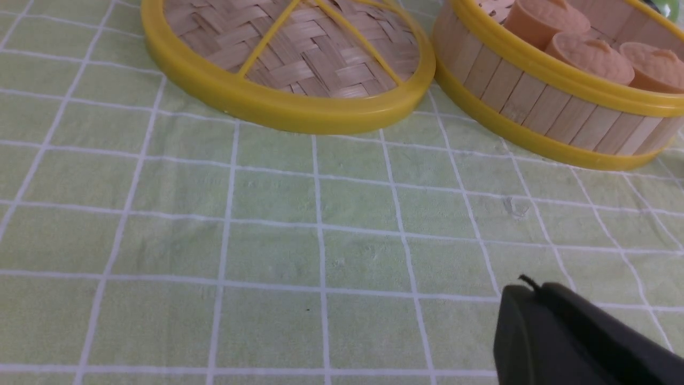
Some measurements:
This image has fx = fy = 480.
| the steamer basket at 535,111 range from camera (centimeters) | 33.8 |
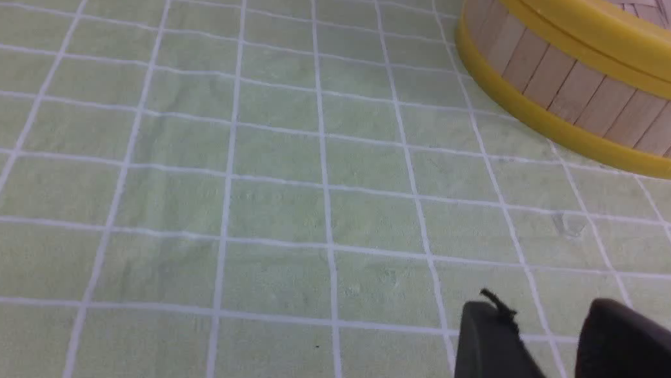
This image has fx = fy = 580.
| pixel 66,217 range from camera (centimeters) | 24.0 |
